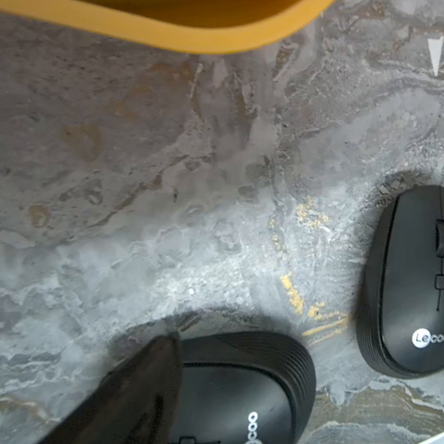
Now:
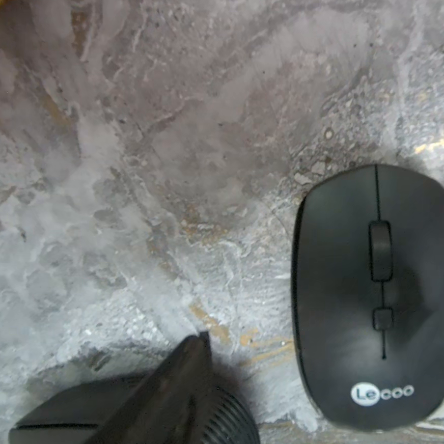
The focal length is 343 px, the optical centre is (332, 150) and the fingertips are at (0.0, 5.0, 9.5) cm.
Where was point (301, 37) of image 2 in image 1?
[405, 102]
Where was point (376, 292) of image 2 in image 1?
[438, 264]
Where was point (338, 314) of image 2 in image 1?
[414, 276]
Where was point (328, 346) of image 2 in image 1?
[404, 298]
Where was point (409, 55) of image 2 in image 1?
out of view
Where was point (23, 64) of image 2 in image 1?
[234, 71]
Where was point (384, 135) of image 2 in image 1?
[435, 171]
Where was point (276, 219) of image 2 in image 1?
[361, 215]
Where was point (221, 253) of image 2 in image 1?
[318, 236]
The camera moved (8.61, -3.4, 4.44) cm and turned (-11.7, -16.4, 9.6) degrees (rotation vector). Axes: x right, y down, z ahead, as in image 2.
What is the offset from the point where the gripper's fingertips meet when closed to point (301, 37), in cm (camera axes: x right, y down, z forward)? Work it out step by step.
Same point in image 1: (405, 102)
Lens distortion: small
With the camera's turn undone = (405, 102) rotated by (11.7, 16.4, -9.6) degrees = (508, -6)
Disparity in x = 508 − 301 = 207 px
Pixels from centre = 508 − 332 = 176 px
Depth = (focal length × move right − pixels from centre × move ahead) / disparity = (343 × 8.61 − 176 × 4.44) / 207 = (2953.23 − 781.44) / 207 = 2171.79 / 207 = 10.5 cm
Right of the camera ≈ -1.0 cm
Down from the camera ≈ -3.2 cm
Offset = (right, down, depth) − fingertips = (-1.0, -3.2, 10.5) − (0.0, 5.0, 9.5) = (-1.0, -8.2, 1.0) cm
Between the fingers? no
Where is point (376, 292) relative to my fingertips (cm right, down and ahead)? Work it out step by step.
Same point in image 1: (438, 264)
Lens distortion: small
With the camera's turn undone = (438, 264) rotated by (11.7, 16.4, -9.6) degrees = (566, 171)
Disparity in x = 566 − 376 = 190 px
Pixels from centre = 566 − 332 = 234 px
Depth = (focal length × move right − pixels from centre × move ahead) / disparity = (343 × 8.61 − 234 × 4.44) / 190 = (2953.23 − 1038.96) / 190 = 1914.27 / 190 = 10.1 cm
Right of the camera ≈ 1.3 cm
Down from the camera ≈ 3.9 cm
Offset = (right, down, depth) − fingertips = (1.3, 3.9, 10.1) − (0.0, 5.0, 9.5) = (1.3, -1.1, 0.6) cm
Between the fingers? maybe
